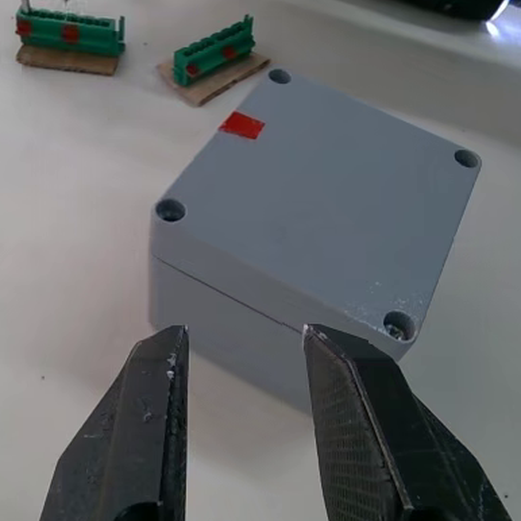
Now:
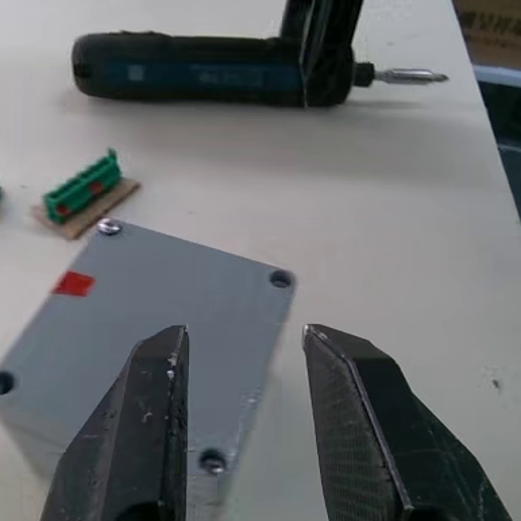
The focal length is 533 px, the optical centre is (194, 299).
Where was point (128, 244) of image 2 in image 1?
[300, 96]
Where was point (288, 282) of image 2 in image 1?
[471, 164]
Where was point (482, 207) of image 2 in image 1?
out of view
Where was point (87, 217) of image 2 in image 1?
[215, 85]
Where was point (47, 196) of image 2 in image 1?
[179, 53]
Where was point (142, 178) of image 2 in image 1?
[272, 56]
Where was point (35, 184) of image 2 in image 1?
[158, 44]
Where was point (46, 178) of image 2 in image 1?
[171, 40]
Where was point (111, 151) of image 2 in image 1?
[247, 18]
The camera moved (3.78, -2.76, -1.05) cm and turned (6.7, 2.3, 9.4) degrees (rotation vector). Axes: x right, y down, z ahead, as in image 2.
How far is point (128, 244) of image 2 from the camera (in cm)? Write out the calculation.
Match in image 1: (300, 96)
Lens distortion: small
With the camera's turn undone = (300, 96) rotated by (-6.7, -2.3, -9.4) degrees = (246, 153)
Disparity in x = 246 − 128 = 118 px
Pixels from centre = 246 − 194 = 52 px
Depth = (focal length × move right − pixels from centre × move ahead) ÷ disparity = (533 × 3.78 − 52 × (-1.05)) ÷ 118 = (2014.74 − (-54.6)) ÷ 118 = 2069.34 ÷ 118 = 17.5 cm
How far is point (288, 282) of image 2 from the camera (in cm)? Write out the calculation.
Match in image 1: (471, 164)
Lens distortion: small
With the camera's turn undone = (471, 164) rotated by (-6.7, -2.3, -9.4) degrees = (418, 191)
Disparity in x = 418 − 288 = 130 px
Pixels from centre = 418 − 194 = 224 px
Depth = (focal length × move right − pixels from centre × move ahead) ÷ disparity = (533 × 3.78 − 224 × (-1.05)) ÷ 130 = (2014.74 − (-235.2)) ÷ 130 = 2249.94 ÷ 130 = 17.3 cm
